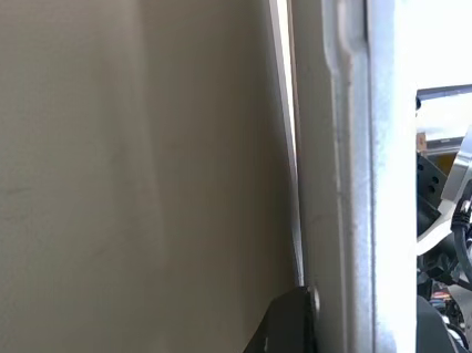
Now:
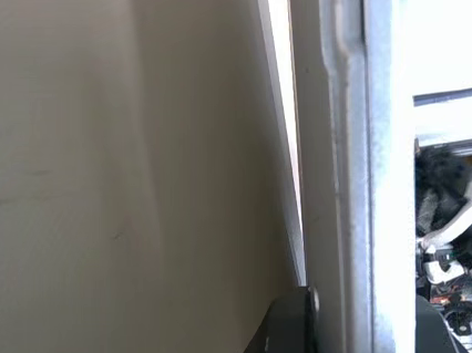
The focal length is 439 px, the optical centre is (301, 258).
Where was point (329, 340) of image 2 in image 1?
on the gripper
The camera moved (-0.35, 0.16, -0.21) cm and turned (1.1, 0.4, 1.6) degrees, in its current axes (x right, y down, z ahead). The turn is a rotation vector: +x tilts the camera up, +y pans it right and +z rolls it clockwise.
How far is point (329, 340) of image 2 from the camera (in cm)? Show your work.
In image 1: it moves with the camera, so can't triangulate
Estimated depth ≈ 6.4 cm
